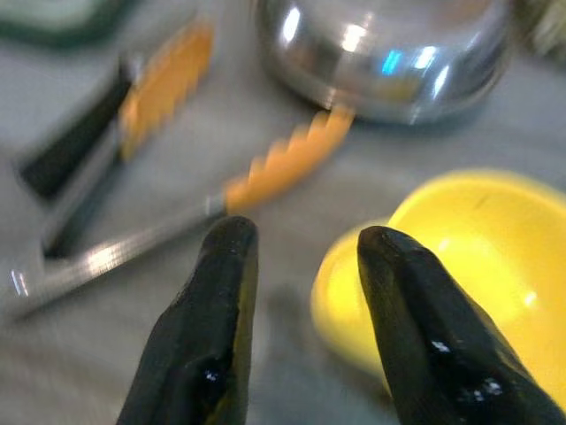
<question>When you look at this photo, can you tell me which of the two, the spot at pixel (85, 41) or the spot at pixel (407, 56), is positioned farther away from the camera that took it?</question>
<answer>The spot at pixel (85, 41).</answer>
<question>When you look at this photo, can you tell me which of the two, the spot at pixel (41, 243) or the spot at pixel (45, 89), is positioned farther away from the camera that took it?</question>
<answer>The spot at pixel (45, 89).</answer>
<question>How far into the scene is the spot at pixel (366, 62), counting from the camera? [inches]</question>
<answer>Roughly 7.5 inches.</answer>
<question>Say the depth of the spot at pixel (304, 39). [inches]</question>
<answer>Roughly 7.9 inches.</answer>
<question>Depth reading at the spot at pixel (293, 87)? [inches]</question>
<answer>Roughly 8.3 inches.</answer>
